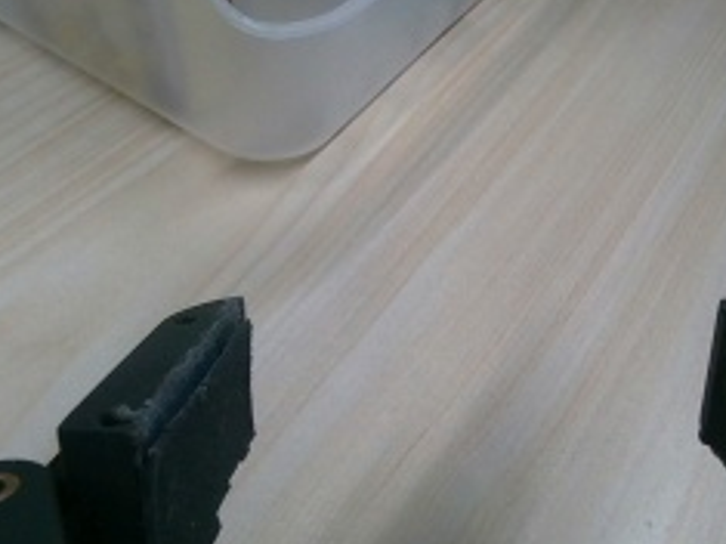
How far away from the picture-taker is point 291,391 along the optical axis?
153 millimetres

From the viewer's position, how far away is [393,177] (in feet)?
0.631

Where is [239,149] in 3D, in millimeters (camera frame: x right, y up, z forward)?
(-32, 32, 181)

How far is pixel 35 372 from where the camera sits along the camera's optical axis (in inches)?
5.96

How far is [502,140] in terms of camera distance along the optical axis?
0.671 feet

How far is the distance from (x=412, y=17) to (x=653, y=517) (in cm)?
14.4

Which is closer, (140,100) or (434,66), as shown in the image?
(140,100)

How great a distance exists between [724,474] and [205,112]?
15.3 centimetres

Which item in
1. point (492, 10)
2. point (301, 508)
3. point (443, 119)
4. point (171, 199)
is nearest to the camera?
point (301, 508)

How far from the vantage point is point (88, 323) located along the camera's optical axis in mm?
159

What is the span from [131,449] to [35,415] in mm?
94

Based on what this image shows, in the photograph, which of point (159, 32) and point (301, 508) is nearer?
point (301, 508)

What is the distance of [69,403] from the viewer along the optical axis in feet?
0.485

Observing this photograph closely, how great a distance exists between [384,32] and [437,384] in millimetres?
92

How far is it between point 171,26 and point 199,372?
0.102m

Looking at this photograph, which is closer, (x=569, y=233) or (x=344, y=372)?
(x=344, y=372)

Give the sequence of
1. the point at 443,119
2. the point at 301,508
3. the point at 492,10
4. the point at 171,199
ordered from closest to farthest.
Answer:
the point at 301,508 < the point at 171,199 < the point at 443,119 < the point at 492,10

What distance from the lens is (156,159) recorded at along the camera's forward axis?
0.620 feet

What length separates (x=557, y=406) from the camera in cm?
15.5

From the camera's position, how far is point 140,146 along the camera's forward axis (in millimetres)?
191

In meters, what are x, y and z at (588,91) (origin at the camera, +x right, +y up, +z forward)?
(0.076, 0.061, 0.222)

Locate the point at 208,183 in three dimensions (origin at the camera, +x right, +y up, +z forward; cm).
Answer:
(-4.1, 2.3, 18.5)

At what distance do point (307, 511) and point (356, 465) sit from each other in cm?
1.4
